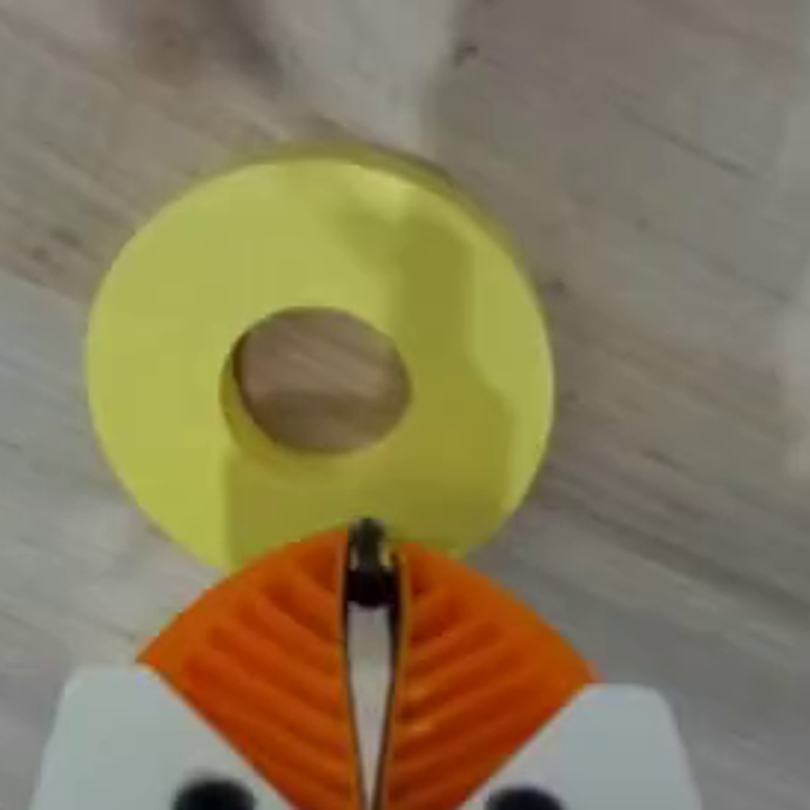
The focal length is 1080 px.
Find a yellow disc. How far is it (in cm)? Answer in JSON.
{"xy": [319, 231], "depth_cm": 19.0}
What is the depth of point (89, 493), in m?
0.239
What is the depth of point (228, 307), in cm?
19.9
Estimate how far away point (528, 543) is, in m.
0.237
